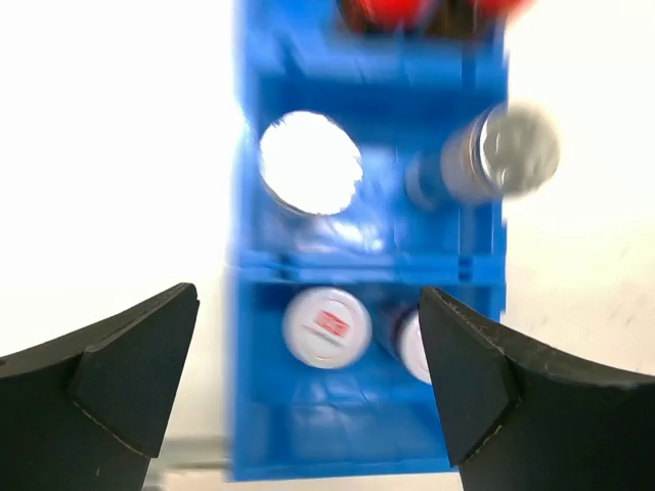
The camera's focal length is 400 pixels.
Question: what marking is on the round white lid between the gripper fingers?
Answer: a small red label or print

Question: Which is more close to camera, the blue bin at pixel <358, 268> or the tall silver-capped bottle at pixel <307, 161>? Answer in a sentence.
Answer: Between the blue bin at pixel <358, 268> and the tall silver-capped bottle at pixel <307, 161>, the one closer to the camera is the tall silver-capped bottle.

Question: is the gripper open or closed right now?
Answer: open

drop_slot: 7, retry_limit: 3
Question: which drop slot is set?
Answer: The drop slot is set to 7.

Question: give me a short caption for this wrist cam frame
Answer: A gripper with dark fingers hovers over blue bins holding several round-topped containers.

